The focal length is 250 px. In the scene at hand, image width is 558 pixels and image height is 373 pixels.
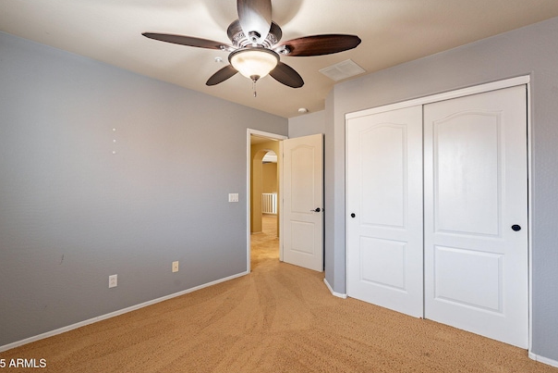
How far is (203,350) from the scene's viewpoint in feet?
6.47

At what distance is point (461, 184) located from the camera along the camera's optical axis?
7.48 feet

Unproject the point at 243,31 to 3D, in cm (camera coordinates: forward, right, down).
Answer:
(142, -21, -88)

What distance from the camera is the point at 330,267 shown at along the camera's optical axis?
3201 mm

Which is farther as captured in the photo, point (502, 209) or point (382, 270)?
point (382, 270)

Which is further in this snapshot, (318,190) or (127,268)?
(318,190)

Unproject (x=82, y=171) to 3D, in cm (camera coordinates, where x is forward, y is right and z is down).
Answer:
(230, -183, -14)

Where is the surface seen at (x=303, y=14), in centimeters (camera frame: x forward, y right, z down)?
(175, 17, -121)

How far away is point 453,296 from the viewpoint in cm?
232

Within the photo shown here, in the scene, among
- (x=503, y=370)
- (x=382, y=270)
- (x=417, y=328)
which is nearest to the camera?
(x=503, y=370)

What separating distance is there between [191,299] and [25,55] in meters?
2.74

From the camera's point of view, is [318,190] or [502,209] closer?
[502,209]

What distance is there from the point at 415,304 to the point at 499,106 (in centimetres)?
193

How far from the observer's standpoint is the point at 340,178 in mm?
3007

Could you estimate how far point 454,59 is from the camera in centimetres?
225

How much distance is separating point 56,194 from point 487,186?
372cm

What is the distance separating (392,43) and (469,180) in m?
1.38

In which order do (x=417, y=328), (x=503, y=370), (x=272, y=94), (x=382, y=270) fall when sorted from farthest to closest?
(x=272, y=94), (x=382, y=270), (x=417, y=328), (x=503, y=370)

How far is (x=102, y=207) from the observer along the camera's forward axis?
2407 millimetres

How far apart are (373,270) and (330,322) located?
77 cm

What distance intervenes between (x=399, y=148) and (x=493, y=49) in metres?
1.04

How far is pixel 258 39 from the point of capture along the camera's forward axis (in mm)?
1373

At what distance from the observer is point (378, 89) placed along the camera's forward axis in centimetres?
270
